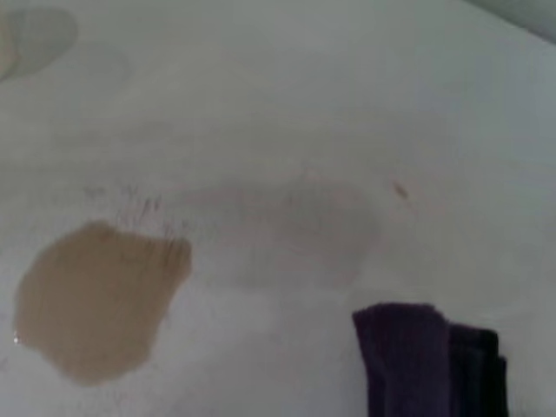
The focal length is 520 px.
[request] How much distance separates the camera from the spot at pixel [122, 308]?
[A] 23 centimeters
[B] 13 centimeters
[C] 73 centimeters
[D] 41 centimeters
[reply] [A]
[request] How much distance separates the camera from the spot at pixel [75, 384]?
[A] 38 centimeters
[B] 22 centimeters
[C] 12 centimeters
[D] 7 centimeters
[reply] [B]
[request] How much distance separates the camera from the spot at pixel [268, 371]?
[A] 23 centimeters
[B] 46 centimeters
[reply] [A]
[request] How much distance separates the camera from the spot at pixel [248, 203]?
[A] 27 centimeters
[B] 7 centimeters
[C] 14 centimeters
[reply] [A]
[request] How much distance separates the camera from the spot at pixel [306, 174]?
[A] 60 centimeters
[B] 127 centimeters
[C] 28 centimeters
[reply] [C]
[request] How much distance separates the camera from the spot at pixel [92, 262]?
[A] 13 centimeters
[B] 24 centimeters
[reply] [B]
